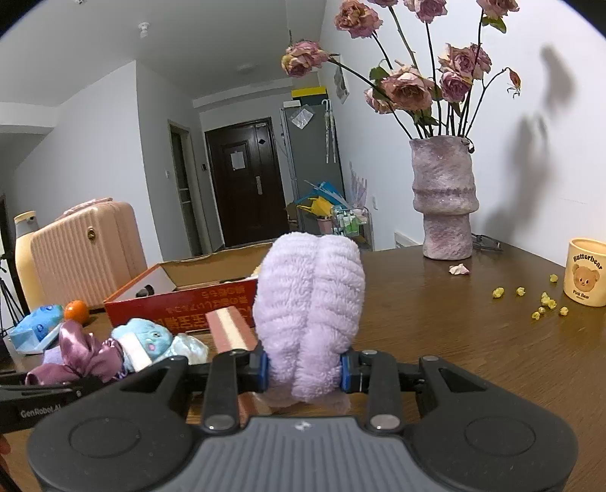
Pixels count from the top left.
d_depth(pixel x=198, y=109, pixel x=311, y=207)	1.29 m.
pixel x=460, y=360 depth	0.24 m.
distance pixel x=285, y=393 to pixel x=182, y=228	3.65 m.
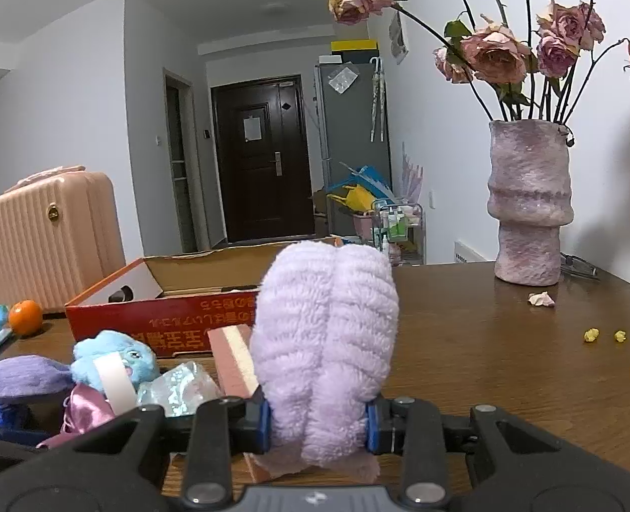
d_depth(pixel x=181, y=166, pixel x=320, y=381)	3.77 m.
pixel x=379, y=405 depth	0.10 m.
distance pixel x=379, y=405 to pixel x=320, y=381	0.02 m.
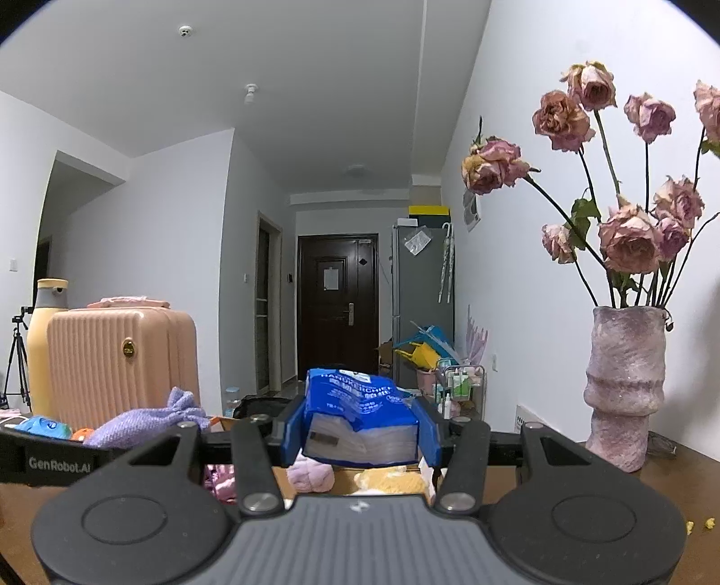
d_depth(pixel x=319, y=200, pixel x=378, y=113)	2.01 m.
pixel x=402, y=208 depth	4.69 m.
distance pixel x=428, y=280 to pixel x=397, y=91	1.69 m.
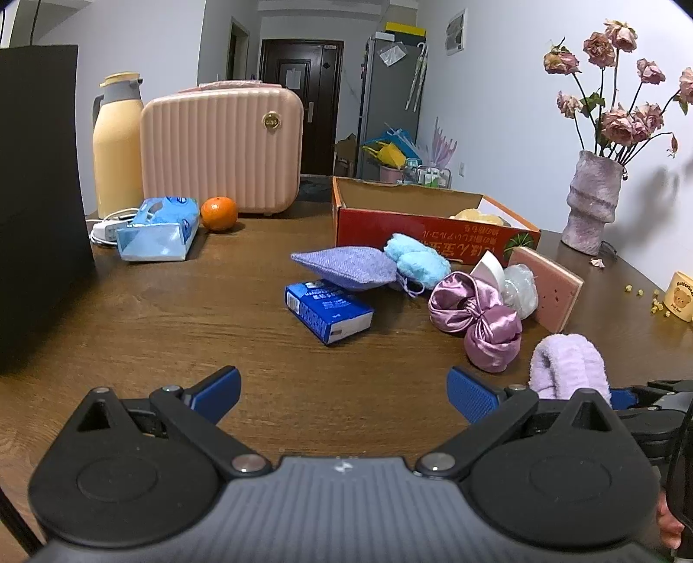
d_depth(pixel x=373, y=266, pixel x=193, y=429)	0.24 m.
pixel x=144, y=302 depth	0.31 m.
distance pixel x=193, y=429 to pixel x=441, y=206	0.67 m.
